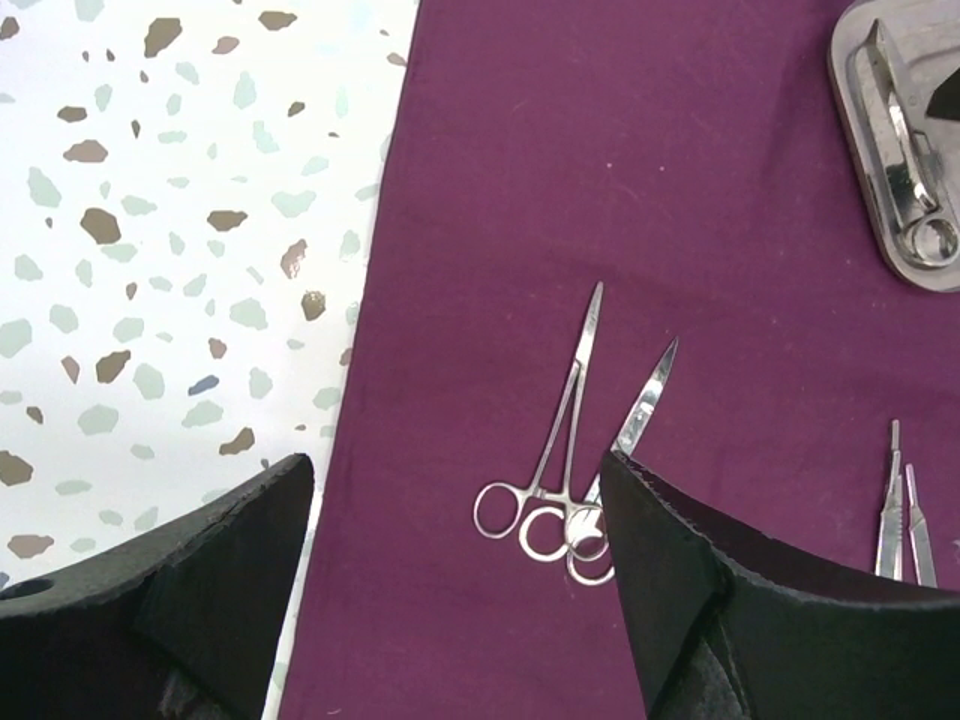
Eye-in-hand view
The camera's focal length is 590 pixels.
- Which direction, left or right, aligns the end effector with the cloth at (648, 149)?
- Easy: right.
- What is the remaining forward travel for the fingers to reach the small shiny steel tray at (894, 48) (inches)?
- About 10.2 inches, forward only.
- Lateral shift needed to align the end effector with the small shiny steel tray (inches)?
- My estimate is 9.2 inches to the right.
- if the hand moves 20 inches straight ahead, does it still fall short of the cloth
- No
